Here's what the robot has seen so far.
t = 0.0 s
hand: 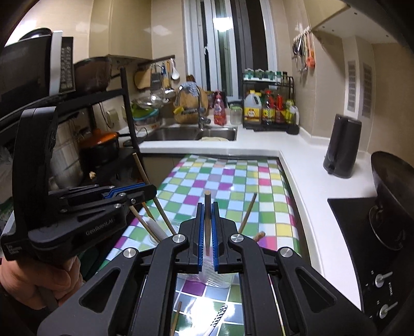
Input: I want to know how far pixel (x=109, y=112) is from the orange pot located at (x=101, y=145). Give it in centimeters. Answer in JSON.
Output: {"result_cm": 50.7}
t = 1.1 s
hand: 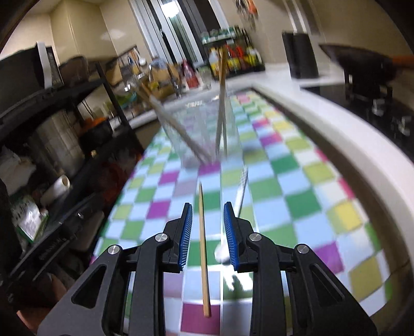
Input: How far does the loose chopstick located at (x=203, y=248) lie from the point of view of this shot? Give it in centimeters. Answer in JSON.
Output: {"result_cm": 20.2}
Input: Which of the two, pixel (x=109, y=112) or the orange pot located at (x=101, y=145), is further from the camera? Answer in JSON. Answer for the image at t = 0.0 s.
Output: {"result": "pixel (x=109, y=112)"}
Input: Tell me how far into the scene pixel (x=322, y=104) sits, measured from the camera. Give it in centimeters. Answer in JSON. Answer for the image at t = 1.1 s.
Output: {"result_cm": 30.8}
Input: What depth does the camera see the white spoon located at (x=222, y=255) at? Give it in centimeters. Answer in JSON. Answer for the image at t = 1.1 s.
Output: {"result_cm": 17.5}
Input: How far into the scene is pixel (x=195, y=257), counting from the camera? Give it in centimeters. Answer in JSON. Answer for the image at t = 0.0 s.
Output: {"result_cm": 6.9}
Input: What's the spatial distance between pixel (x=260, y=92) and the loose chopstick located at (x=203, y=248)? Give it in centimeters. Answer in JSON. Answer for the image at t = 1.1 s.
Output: {"result_cm": 73.8}
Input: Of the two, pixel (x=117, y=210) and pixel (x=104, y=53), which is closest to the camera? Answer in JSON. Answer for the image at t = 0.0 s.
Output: {"result": "pixel (x=117, y=210)"}
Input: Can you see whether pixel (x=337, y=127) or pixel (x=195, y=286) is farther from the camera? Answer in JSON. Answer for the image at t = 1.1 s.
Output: {"result": "pixel (x=337, y=127)"}
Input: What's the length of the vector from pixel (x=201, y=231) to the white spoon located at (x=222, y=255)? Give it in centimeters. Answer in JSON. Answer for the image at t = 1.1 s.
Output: {"result_cm": 5.8}
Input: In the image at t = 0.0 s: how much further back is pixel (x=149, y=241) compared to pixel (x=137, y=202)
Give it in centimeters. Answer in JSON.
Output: {"result_cm": 24.1}
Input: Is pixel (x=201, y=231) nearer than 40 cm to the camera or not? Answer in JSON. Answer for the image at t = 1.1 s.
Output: {"result": true}
